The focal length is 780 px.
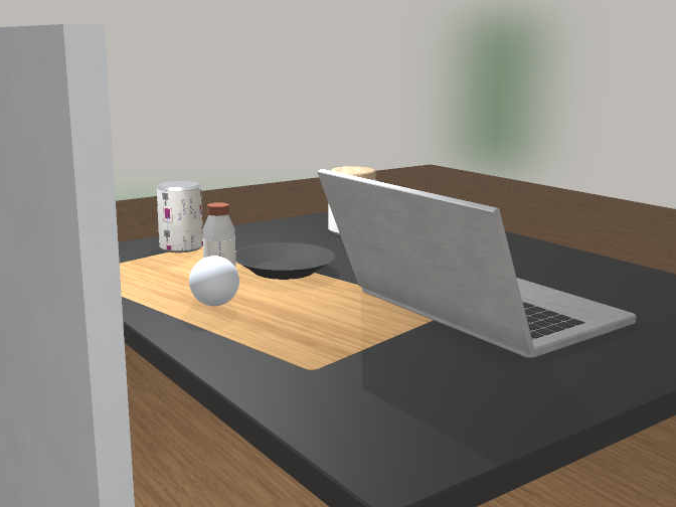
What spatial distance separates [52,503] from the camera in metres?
0.516

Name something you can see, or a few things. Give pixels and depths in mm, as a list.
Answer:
- plate (284,260): 1250 mm
- laptop (455,268): 899 mm
- ball (214,281): 1005 mm
- can (180,216): 1280 mm

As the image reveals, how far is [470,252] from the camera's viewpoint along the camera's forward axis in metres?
0.861

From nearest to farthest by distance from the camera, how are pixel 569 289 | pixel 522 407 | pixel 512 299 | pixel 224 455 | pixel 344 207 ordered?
pixel 522 407, pixel 512 299, pixel 344 207, pixel 569 289, pixel 224 455

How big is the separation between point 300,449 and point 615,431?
12.01 inches

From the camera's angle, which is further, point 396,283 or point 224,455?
point 224,455

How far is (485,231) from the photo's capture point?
2.689 feet

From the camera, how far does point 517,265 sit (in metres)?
1.255

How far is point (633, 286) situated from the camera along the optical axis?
1.155 meters

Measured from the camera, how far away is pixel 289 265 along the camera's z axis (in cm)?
122.2

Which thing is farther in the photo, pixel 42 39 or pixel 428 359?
pixel 428 359

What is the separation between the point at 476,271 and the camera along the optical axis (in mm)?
871

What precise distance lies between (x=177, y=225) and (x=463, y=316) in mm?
549

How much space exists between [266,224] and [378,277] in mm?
501

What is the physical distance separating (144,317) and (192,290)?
0.234 ft

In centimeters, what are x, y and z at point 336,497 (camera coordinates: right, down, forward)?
(-0.1, 19.7, 63.5)

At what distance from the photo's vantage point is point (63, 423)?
1.520 feet

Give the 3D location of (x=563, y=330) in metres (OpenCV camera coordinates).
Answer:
(0.267, 0.091, 0.940)
